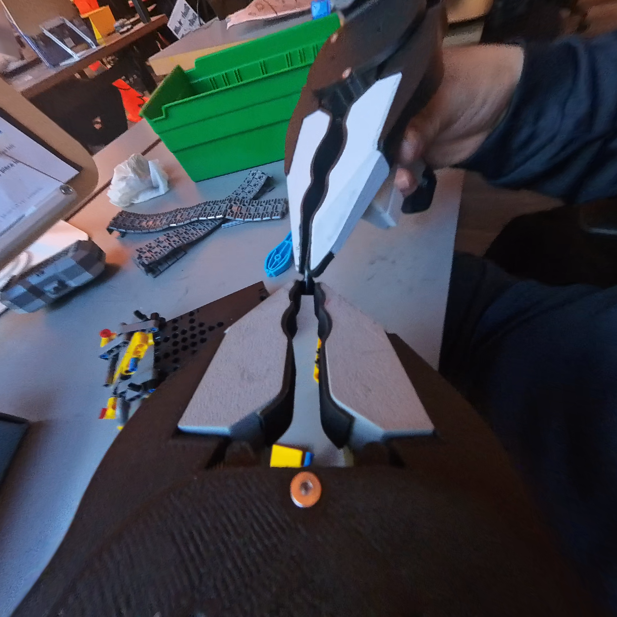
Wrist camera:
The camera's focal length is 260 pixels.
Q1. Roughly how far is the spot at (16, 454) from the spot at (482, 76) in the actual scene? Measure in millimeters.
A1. 445

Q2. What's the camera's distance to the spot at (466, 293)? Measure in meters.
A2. 0.288

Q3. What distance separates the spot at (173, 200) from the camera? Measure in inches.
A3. 15.8

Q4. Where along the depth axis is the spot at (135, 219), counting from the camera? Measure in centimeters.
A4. 36.9

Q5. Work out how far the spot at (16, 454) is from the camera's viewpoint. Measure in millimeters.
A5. 217

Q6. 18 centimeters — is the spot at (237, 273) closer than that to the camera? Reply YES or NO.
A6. NO

